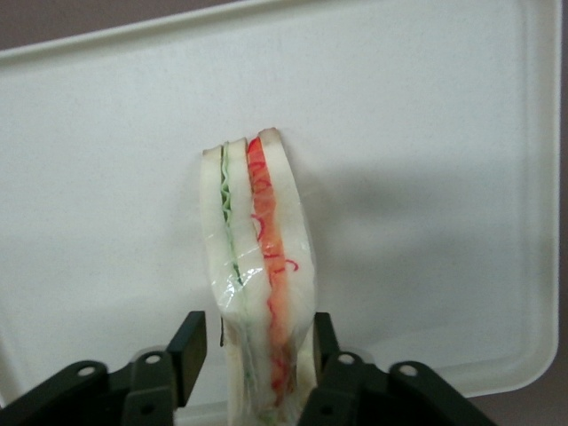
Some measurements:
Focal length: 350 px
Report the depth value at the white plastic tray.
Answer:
Around 20.3 centimeters
